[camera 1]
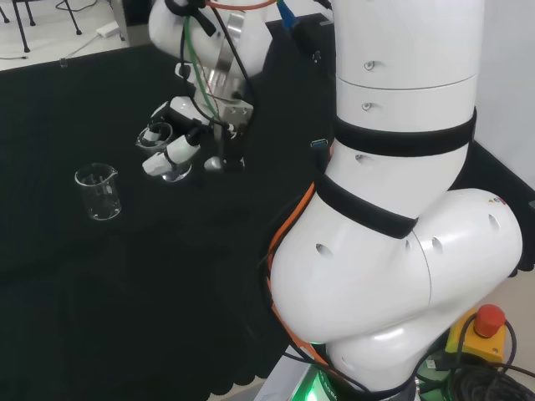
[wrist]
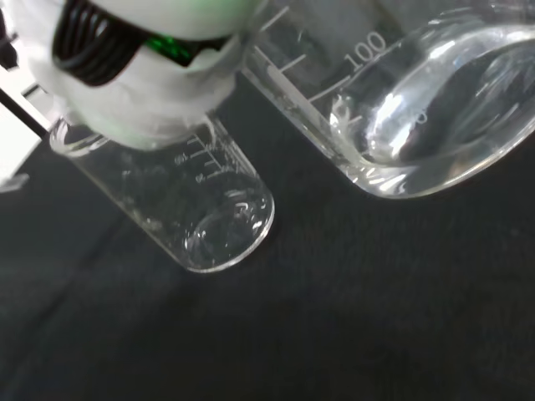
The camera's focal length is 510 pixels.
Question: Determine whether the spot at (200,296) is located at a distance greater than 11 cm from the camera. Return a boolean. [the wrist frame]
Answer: true

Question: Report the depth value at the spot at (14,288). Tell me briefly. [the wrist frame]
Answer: Approximately 34.8 cm.

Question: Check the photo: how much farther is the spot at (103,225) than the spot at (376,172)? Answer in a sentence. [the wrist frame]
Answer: It's 10.8 cm farther away.

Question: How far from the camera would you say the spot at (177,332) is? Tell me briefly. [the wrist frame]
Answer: Roughly 24.5 cm from the viewpoint.

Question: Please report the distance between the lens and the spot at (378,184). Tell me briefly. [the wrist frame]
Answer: Depth: 24.3 cm.

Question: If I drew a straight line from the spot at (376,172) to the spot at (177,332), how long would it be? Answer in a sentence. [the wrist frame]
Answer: It's about 12.2 cm.

